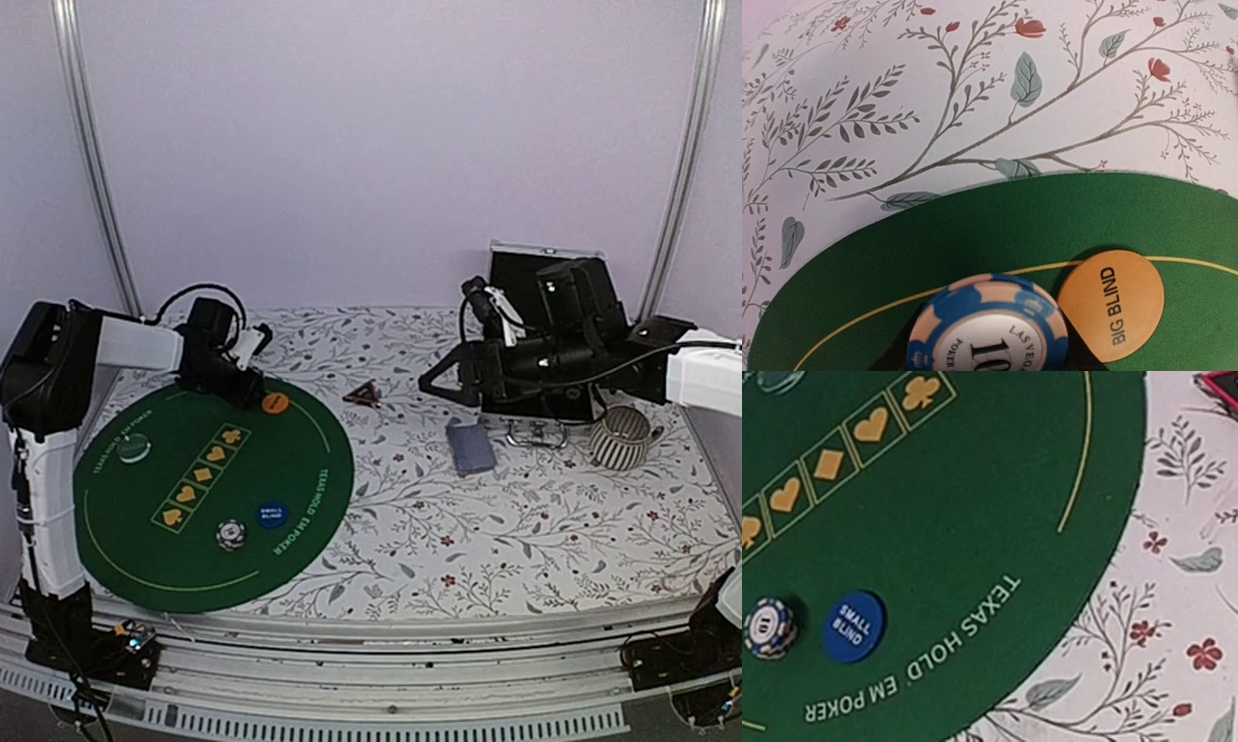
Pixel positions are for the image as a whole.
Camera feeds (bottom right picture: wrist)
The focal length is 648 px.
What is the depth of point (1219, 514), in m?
0.315
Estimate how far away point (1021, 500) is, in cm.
38.6
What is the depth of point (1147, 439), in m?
0.357
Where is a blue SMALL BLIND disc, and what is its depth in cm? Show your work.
Position in the image: (854, 625)
Edge pixels: (854, 591), (854, 661)
Apparent size = 661 - 591 = 70 px
Actual size ≈ 4.6 cm
Distance from the camera = focal length * actual size / apparent size = 648 * 4.6 / 70 = 42.6 cm
